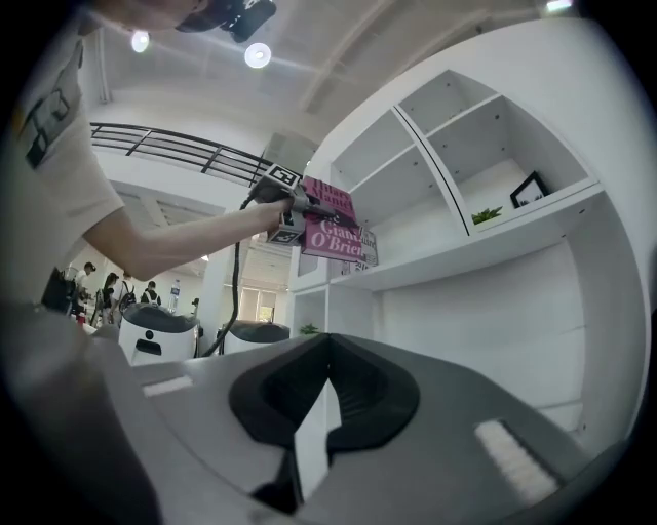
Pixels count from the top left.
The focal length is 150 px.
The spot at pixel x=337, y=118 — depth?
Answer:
271.7 cm.
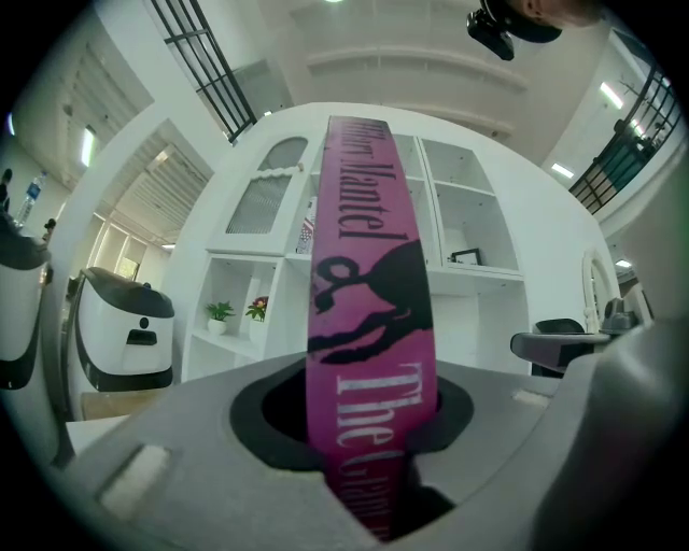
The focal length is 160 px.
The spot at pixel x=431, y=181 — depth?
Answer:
46.2 cm.
